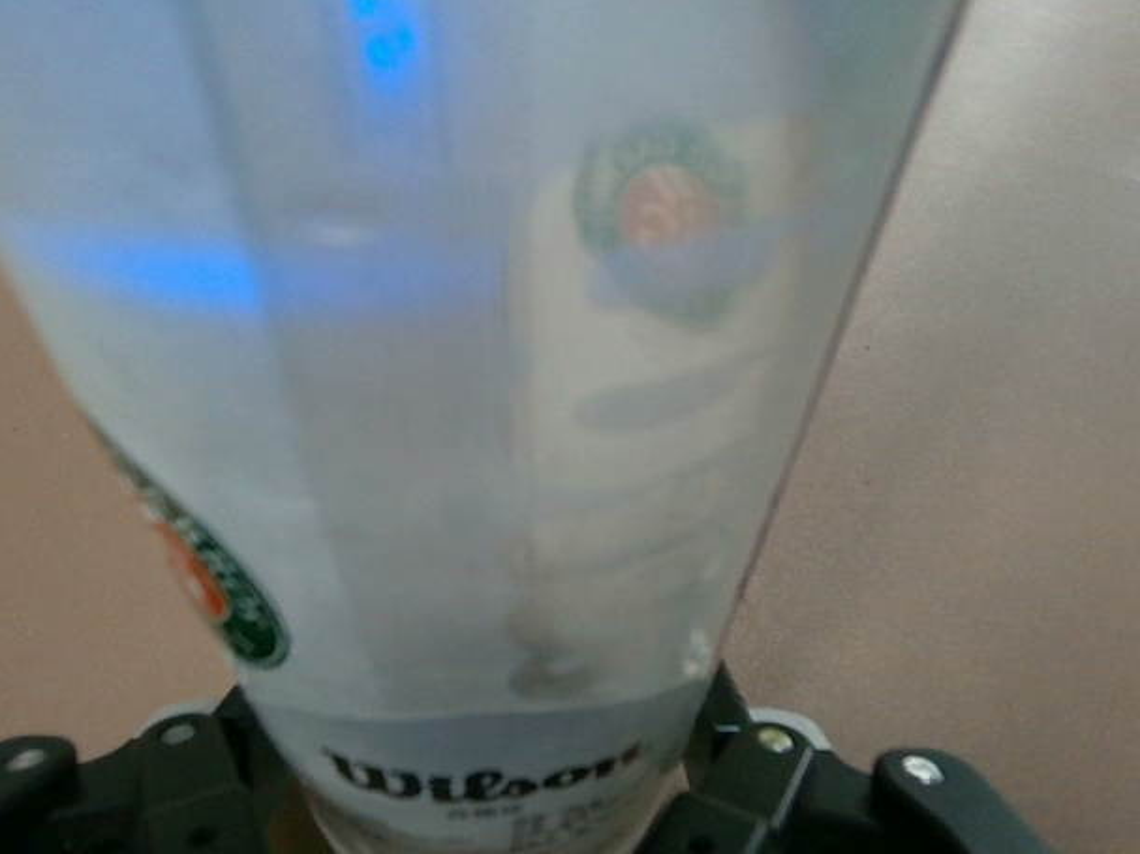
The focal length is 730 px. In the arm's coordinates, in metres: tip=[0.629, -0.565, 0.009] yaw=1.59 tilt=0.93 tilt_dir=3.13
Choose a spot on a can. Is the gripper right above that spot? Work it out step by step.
Can: at (483, 423)
Spot straight below the gripper: (499, 686)
Offset right in the picture ≈ 0.001 m
Offset up in the picture ≈ -0.027 m, after correcting for the viewing angle (in raw pixels, the point is above the landing spot)
Picture right, in the arm's axes = (cos(yaw), sin(yaw)) = (cos(1.59), sin(1.59)) = (-0.019, 1.000)
Picture up, in the arm's axes = (-sin(yaw), cos(yaw)) = (-1.000, -0.019)
Move = offset right * picture right + offset up * picture up = 0.001 * (-0.019, 1.000) + (-0.027) * (-1.000, -0.019) = (0.027, 0.002) m
Target = tip + move = (0.629, -0.565) + (0.027, 0.002) = (0.656, -0.563) m
Length of the move = sqrt(0.027^2 + 0.002^2) = 0.027 m
Lined up (within 0.02 m)? 0.027 >= 0.02, so no
